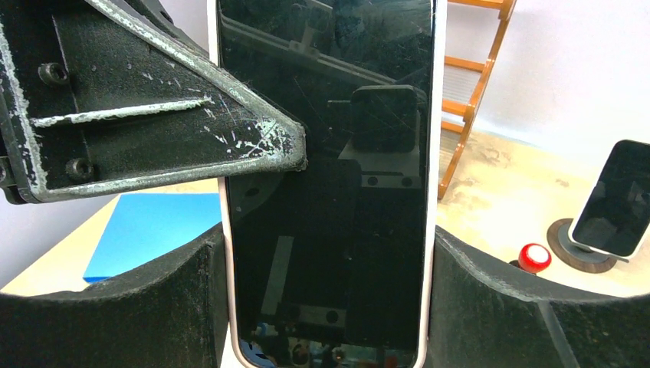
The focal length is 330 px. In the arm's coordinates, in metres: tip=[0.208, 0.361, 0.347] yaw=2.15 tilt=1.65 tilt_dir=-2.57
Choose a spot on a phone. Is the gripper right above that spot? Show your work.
Phone: at (330, 224)
Going straight down, the gripper lands at: (327, 223)
Error right in the picture ≈ 0.003 m
Error up in the picture ≈ -0.022 m
Picture right, in the arm's axes = (cos(yaw), sin(yaw)) = (cos(2.15), sin(2.15)) = (-0.547, 0.837)
Picture up, in the arm's axes = (-sin(yaw), cos(yaw)) = (-0.837, -0.547)
Move = error right × picture right + error up × picture up = 0.003 × (-0.547, 0.837) + (-0.022) × (-0.837, -0.547) = (0.017, 0.015) m
New position = tip + move = (0.208, 0.361) + (0.017, 0.015) = (0.225, 0.376) m
Distance to move = √(0.017² + 0.015²) = 0.023 m
Lined up (within 0.02 m)? 0.023 ≥ 0.02, so no
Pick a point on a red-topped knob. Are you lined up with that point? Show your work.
Red-topped knob: at (533, 254)
Going straight down, the gripper lands at: (327, 223)
Error right in the picture ≈ 0.244 m
Error up in the picture ≈ 0.136 m, ignoring height (the point only appears below the landing spot because of the viewpoint)
Picture right, in the arm's axes = (cos(yaw), sin(yaw)) = (cos(2.15), sin(2.15)) = (-0.547, 0.837)
Picture up, in the arm's axes = (-sin(yaw), cos(yaw)) = (-0.837, -0.547)
Move = error right × picture right + error up × picture up = 0.244 × (-0.547, 0.837) + 0.136 × (-0.837, -0.547) = (-0.247, 0.130) m
New position = tip + move = (0.208, 0.361) + (-0.247, 0.130) = (-0.039, 0.491) m
Distance to move = √((-0.247)² + 0.130²) = 0.279 m
Lined up (within 0.02 m)? 0.279 ≥ 0.02, so no
